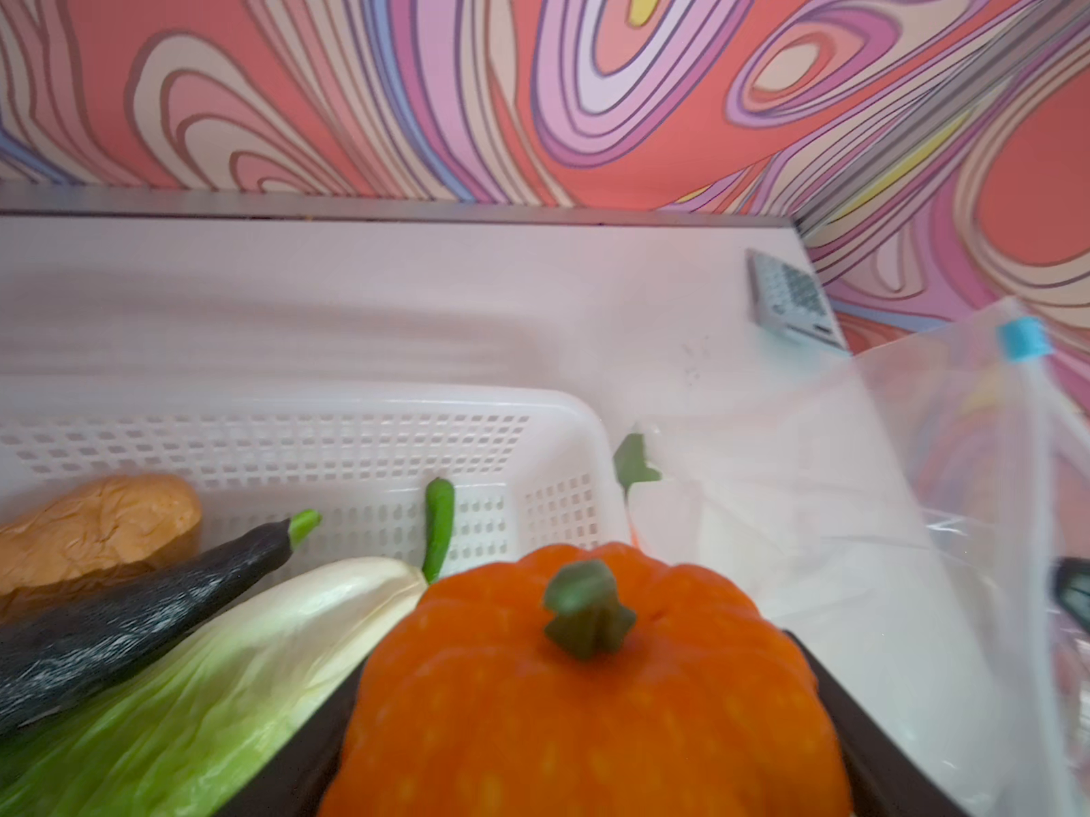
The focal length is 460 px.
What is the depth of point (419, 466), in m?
0.324
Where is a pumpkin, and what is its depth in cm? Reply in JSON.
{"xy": [664, 651], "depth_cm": 6.9}
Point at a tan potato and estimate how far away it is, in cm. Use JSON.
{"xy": [119, 529], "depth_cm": 22.4}
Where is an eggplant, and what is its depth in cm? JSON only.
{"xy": [65, 653], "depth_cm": 18.9}
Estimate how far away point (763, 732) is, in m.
0.060
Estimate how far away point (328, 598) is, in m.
0.233
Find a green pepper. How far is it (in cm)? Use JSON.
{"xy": [441, 489], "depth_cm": 32.9}
